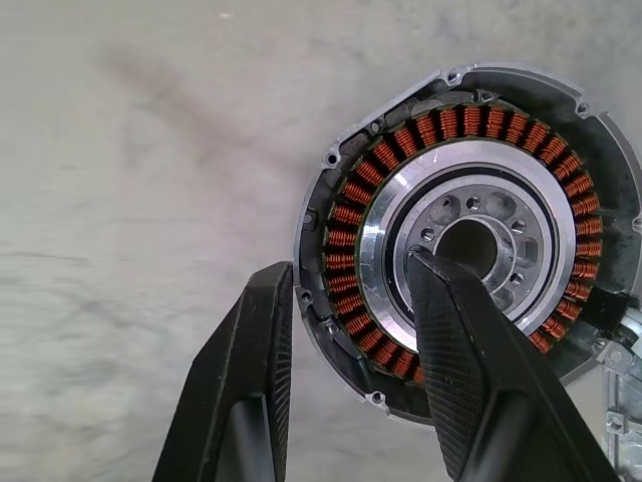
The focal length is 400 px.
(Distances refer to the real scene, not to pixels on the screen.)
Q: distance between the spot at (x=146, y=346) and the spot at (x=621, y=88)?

Approximately 185 mm.

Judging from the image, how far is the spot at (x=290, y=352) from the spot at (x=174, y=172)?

Approximately 69 mm.

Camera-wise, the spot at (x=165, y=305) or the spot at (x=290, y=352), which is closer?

The spot at (x=290, y=352).

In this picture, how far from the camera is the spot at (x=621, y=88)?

Approximately 139 mm.

